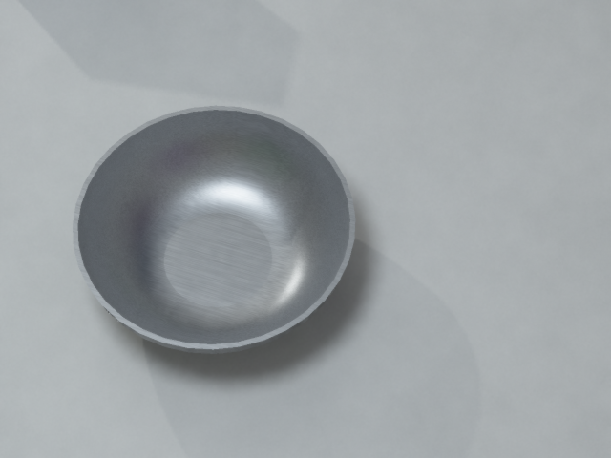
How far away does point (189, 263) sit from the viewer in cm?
92.3

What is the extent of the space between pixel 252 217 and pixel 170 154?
0.203ft

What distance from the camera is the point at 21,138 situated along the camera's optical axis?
97.3 cm

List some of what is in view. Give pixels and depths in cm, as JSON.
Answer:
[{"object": "bowl", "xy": [214, 229], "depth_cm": 93.5}]

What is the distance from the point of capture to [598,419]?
2.876 ft

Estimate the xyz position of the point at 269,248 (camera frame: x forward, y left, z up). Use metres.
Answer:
(0.928, 0.021, -0.012)

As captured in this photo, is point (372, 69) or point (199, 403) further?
point (372, 69)

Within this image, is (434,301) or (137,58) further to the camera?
(137,58)

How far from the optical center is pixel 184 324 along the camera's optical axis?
0.90 metres

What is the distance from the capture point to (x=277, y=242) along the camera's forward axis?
930 millimetres

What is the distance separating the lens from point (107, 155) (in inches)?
35.86

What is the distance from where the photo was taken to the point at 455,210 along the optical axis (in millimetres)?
946

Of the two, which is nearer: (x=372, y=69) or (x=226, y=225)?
(x=226, y=225)

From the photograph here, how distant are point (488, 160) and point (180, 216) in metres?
0.19

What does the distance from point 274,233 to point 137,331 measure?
4.75 inches

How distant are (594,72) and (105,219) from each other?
32.5 centimetres

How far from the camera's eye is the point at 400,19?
101.9 centimetres

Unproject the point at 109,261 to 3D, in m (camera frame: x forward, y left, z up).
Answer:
(0.908, 0.114, -0.019)
